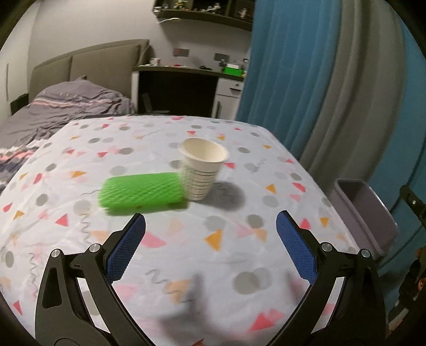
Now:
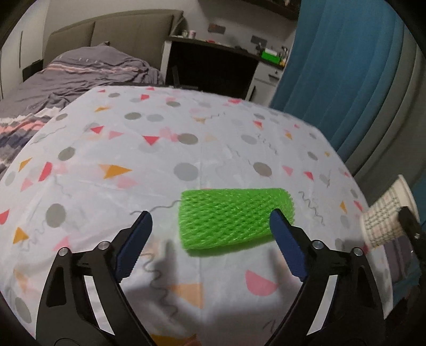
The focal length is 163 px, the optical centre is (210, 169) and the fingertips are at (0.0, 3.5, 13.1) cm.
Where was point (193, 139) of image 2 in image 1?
[130, 151]
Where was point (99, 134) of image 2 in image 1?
[71, 154]
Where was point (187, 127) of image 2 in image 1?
[128, 143]
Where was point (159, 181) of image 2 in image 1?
[100, 177]
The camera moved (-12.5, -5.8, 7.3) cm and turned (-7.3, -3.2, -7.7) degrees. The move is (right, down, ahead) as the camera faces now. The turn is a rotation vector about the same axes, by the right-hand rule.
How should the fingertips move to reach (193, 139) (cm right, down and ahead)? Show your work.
Same point in image 1: (130, 151)
Lens distortion: too large to triangulate
Depth by eye ≈ 25.8 cm
Right of the camera = (x - centre x) · depth / focal length = (193 - 210) · 25.8 / 163 = -2.7 cm
Down from the camera = (y - centre y) · depth / focal length = (139 - 169) · 25.8 / 163 = -4.7 cm
From the fingertips = (right, down, depth) - fingertips = (-2.7, -4.7, 25.8) - (0.0, 3.5, 13.1) = (-2.7, -8.2, 12.7) cm
Between the fingers? no
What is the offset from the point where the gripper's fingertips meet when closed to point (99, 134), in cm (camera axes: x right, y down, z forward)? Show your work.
Same point in image 1: (71, 154)
Lens distortion: too large to triangulate
Depth by eye ≈ 21.5 cm
Right of the camera ≈ -18.1 cm
Down from the camera ≈ -5.8 cm
From the fingertips = (right, down, depth) - fingertips = (-18.1, -5.8, 21.5) - (0.0, 3.5, 13.1) = (-18.1, -9.3, 8.4) cm
Between the fingers? no
